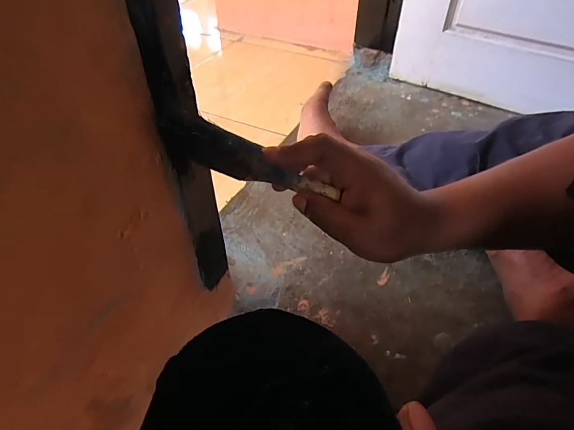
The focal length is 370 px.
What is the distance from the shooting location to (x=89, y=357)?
24.9 centimetres

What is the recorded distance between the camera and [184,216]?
311 mm

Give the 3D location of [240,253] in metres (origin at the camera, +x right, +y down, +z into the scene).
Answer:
(-0.066, 0.055, 0.530)

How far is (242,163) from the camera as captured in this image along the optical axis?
276mm

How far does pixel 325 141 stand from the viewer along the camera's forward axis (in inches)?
10.32

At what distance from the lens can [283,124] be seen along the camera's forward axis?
0.797 metres

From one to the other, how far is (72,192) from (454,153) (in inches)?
17.00

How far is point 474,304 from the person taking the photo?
0.471 meters

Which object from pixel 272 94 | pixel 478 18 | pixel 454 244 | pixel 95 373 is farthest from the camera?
pixel 272 94

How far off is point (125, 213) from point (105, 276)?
0.043 m

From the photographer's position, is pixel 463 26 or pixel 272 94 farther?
pixel 272 94

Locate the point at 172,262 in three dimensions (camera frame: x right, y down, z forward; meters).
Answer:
(-0.095, 0.040, 0.311)

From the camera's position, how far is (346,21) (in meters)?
1.180

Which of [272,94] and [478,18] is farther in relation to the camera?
[272,94]

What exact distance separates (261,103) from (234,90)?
0.081 metres

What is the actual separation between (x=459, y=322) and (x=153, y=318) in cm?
35.9

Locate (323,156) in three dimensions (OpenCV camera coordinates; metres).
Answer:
(0.026, -0.042, 0.264)

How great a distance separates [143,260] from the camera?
0.900 ft

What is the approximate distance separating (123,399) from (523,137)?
510 millimetres

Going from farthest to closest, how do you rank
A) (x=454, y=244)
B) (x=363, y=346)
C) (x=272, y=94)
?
(x=272, y=94) > (x=363, y=346) > (x=454, y=244)

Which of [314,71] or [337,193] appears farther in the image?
[314,71]

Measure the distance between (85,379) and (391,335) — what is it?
1.066 feet

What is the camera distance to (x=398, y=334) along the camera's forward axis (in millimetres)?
443
